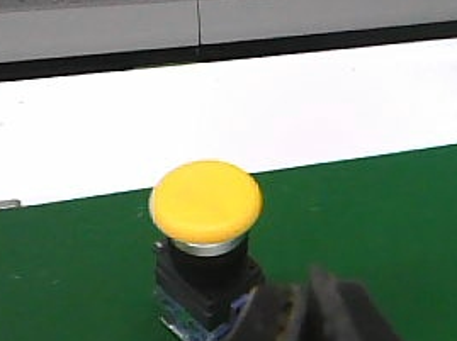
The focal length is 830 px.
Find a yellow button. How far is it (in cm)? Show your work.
Pixel: (208, 202)
Edge pixels: (150, 202), (260, 202)
Span in pixels = 260 - 150 = 110 px
Real span ~ 3.7 cm
Depth = focal length * real span / span in pixels = 830 * 3.7 / 110 = 27.9 cm
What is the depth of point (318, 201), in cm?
39.0
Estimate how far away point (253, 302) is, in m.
0.11
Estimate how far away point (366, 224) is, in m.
0.38
